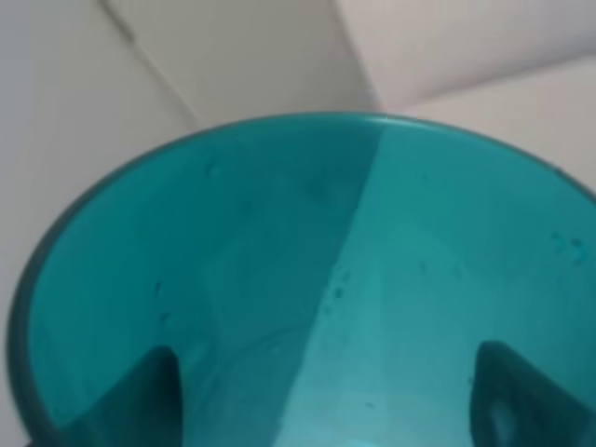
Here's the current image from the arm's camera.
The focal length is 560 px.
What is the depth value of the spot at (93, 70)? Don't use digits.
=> Forty-four centimetres.
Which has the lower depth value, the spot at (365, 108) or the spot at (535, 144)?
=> The spot at (535, 144).
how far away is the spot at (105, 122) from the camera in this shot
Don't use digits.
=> Forty-five centimetres.
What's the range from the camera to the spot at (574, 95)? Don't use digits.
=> Fifty centimetres.
